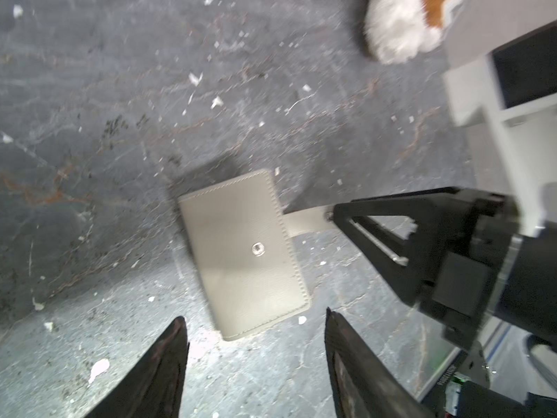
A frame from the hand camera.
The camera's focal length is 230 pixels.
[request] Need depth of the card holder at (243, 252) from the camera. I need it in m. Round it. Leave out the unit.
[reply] 0.17
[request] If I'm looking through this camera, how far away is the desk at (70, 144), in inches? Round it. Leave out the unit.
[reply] 6
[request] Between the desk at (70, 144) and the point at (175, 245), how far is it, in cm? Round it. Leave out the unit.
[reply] 9
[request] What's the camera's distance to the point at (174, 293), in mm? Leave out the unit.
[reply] 167
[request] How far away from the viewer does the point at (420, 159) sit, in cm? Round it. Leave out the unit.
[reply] 38
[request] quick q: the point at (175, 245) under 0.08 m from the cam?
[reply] Nope.
